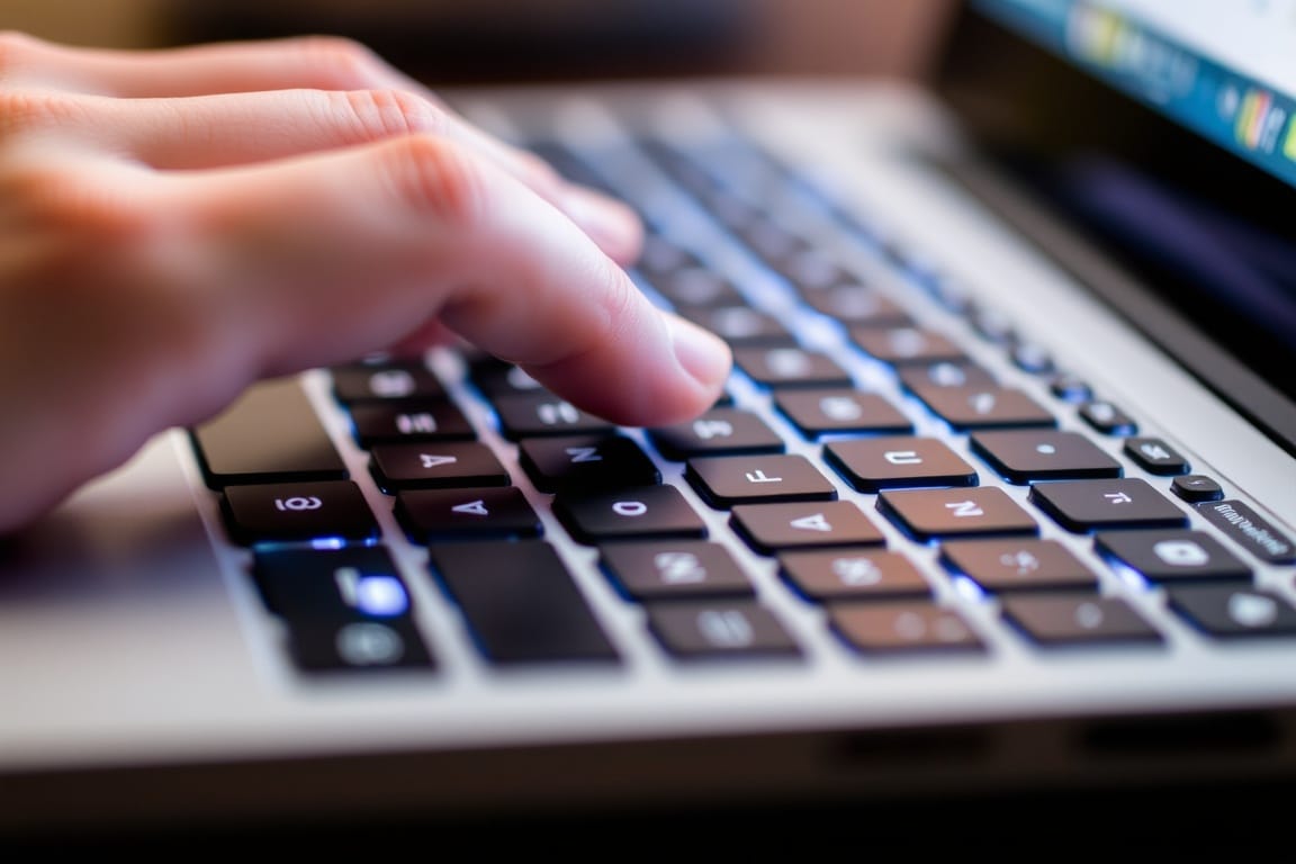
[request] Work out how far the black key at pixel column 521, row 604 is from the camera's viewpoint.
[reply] Approx. 23.9 cm
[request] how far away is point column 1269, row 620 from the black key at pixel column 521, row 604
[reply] Approx. 8.8 cm
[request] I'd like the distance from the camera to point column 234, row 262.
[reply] Approx. 24.3 cm
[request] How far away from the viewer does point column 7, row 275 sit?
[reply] Approx. 24.5 cm
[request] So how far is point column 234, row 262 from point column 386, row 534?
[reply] Approx. 3.9 cm
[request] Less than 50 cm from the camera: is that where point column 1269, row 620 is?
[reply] Yes
